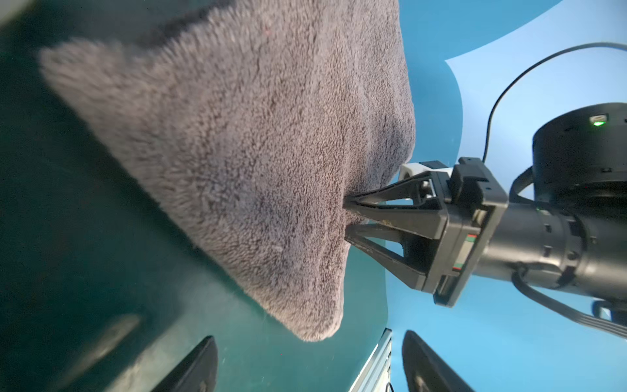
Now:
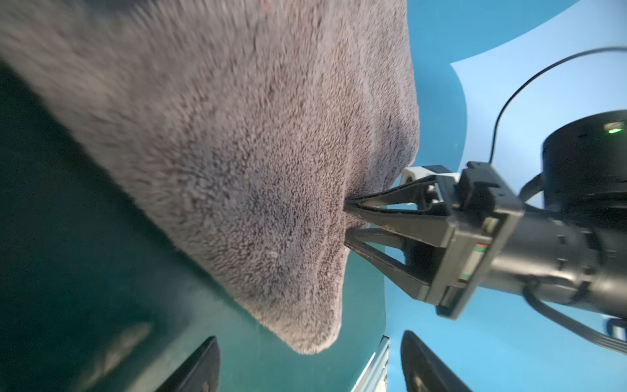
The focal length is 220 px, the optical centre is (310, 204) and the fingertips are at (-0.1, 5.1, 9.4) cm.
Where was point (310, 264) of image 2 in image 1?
[312, 258]
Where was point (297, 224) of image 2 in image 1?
[299, 222]
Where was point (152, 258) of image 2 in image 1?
[173, 254]
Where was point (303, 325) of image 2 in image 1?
[307, 314]
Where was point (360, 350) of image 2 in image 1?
[363, 340]
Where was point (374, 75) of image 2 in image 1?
[369, 78]
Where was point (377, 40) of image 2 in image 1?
[370, 45]
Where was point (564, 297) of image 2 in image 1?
[552, 282]
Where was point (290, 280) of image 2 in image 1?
[294, 272]
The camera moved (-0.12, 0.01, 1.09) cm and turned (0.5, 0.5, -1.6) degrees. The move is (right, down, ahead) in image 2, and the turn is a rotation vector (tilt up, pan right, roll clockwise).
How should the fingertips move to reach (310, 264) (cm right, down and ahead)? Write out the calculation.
In image 1: (312, 258)
Lens distortion: small
Without the rotation = (312, 258) rotated by (-0.5, -0.5, 1.6) degrees = (309, 260)
Parallax in y = 260 - 264 = -4 px, too small to triangulate
Depth by eye ≈ 14.2 cm
Right of the camera ≈ 0.0 cm
Down from the camera ≈ 3.6 cm
Offset = (right, down, depth) - fingertips = (0.0, 3.6, 14.2) - (-0.1, 5.1, 9.4) = (0.1, -1.5, 4.8) cm
Would the fingertips close on that exact spot? no
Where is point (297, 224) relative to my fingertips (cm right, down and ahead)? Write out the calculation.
In image 1: (299, 222)
Lens distortion: small
Without the rotation = (299, 222) rotated by (-0.5, -0.5, 1.6) degrees = (297, 224)
Parallax in x = 297 - 297 = 0 px, too small to triangulate
Depth by eye ≈ 12.6 cm
Right of the camera = (x - centre x) * depth / focal length = (297 - 310) * 12.6 / 220 = -0.7 cm
Down from the camera = (y - centre y) * depth / focal length = (224 - 204) * 12.6 / 220 = 1.1 cm
Offset = (right, down, depth) - fingertips = (-0.7, 1.1, 12.6) - (-0.1, 5.1, 9.4) = (-0.6, -4.0, 3.2) cm
Would the fingertips close on that exact spot? no
